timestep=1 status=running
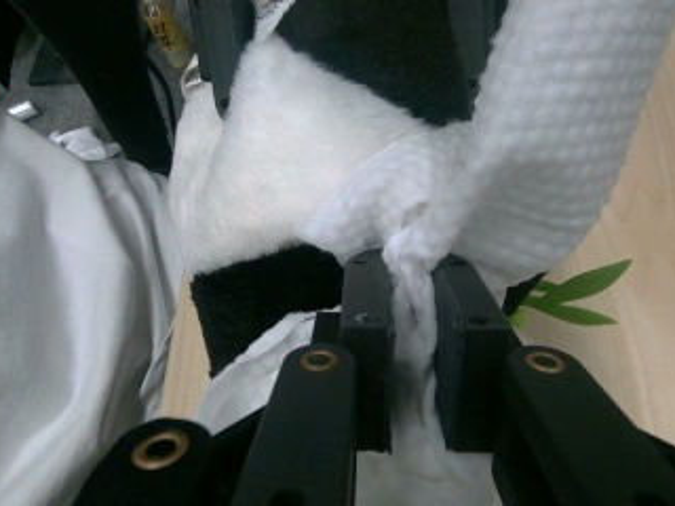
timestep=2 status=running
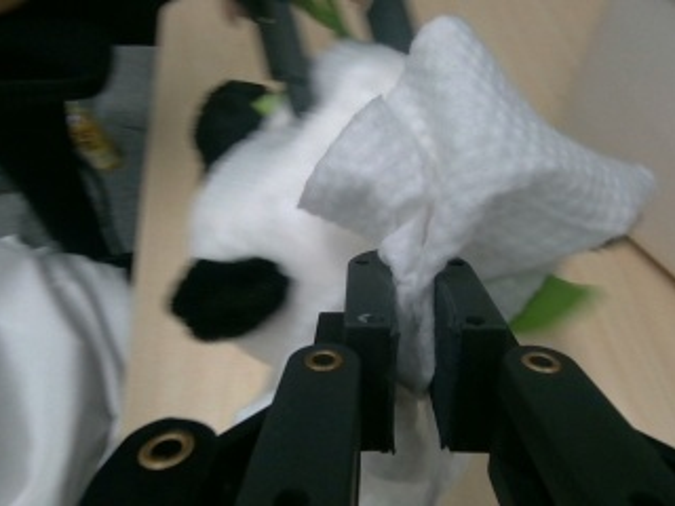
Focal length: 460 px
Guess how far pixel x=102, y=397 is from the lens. approx. 14.3 inches
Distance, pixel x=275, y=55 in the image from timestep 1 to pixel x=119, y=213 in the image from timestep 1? approx. 10.8 inches
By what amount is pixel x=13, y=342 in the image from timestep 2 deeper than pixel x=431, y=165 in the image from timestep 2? approx. 10.2 inches
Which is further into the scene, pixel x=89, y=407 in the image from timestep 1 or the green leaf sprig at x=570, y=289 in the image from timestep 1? pixel x=89, y=407 in the image from timestep 1
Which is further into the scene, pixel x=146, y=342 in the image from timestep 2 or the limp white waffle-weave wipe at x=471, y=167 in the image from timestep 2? pixel x=146, y=342 in the image from timestep 2
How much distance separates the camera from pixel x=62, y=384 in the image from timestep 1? approx. 11.7 inches
